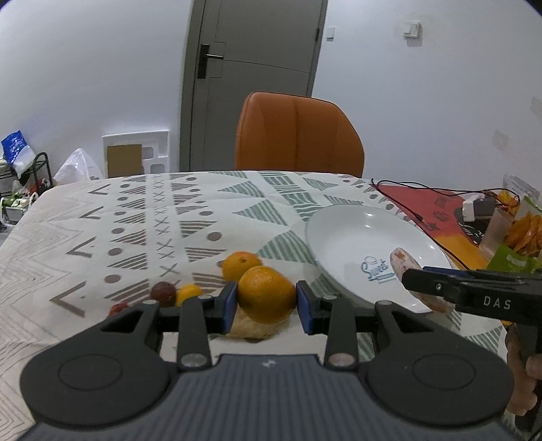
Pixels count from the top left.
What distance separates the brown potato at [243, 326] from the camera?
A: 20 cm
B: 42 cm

A

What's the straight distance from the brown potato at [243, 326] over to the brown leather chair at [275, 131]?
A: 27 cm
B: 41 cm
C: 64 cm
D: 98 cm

C

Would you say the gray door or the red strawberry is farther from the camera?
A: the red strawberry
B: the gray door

B

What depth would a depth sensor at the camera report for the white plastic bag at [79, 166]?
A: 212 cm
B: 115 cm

B

